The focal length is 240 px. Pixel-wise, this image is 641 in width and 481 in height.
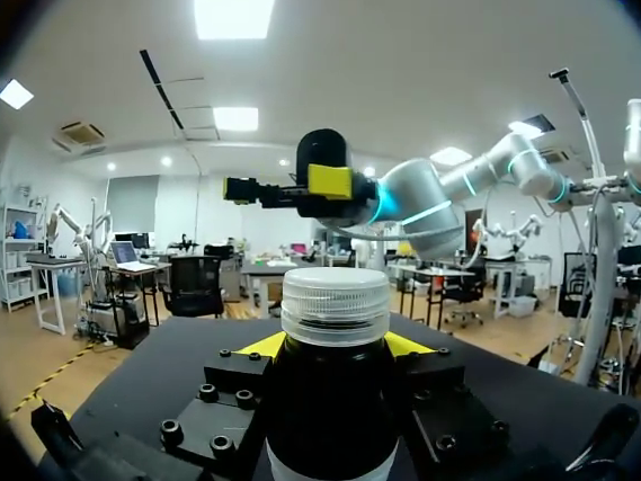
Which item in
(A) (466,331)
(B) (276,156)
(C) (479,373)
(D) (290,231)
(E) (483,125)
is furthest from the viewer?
(D) (290,231)

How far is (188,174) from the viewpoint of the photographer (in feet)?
10.685

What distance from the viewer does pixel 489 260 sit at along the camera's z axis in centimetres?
304.6

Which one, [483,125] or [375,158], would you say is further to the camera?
[375,158]

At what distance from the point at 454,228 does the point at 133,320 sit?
250.9 centimetres

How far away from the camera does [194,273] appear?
5.011 ft

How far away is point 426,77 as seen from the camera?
1460 millimetres

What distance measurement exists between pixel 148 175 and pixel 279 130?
248.6cm

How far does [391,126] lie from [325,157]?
246.0 cm

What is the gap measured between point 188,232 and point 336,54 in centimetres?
308.6

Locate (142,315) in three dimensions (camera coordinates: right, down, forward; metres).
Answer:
(-1.772, 0.750, 1.801)

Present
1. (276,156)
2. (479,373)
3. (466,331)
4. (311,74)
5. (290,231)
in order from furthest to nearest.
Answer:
(290,231)
(276,156)
(466,331)
(311,74)
(479,373)

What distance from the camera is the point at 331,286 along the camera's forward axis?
0.081m

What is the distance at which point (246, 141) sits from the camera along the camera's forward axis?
2634 millimetres

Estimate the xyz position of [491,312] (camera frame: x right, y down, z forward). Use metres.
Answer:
(2.598, 1.112, 2.838)

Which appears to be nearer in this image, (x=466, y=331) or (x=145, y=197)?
(x=466, y=331)

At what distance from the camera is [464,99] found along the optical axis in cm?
164.6

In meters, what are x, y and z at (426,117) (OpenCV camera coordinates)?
(1.091, -1.277, 2.068)

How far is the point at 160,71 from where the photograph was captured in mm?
1208

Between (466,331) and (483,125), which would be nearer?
(483,125)

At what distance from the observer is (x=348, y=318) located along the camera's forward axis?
0.079m

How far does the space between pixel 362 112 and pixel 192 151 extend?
2115mm

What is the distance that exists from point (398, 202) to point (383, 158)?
3109 mm
